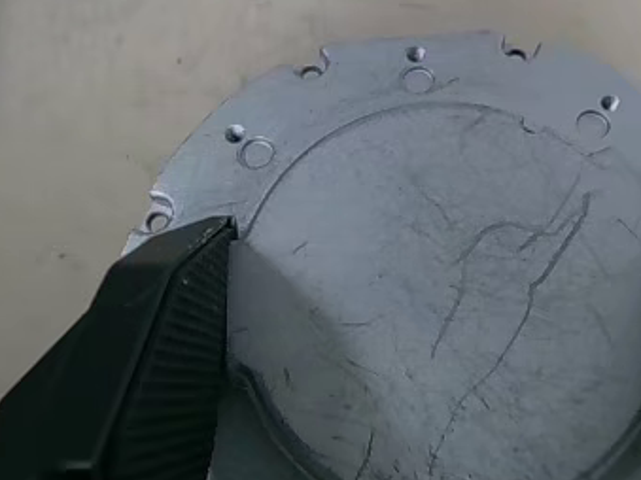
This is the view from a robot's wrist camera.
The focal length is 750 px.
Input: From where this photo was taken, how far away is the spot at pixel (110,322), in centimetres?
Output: The depth is 7.1 centimetres.
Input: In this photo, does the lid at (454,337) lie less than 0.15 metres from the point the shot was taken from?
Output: yes
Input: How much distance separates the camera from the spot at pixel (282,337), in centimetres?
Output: It's about 9.4 centimetres away.
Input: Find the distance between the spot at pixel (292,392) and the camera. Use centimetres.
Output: Its depth is about 9.2 centimetres.
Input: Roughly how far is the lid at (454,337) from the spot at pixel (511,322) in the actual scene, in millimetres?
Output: That's roughly 7 millimetres.
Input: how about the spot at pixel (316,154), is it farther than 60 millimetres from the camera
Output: yes
